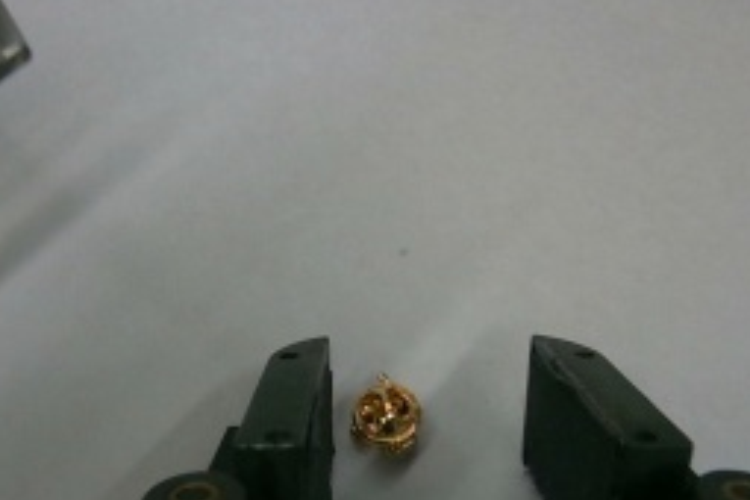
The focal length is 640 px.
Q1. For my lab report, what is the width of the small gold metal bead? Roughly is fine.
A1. 1 centimetre

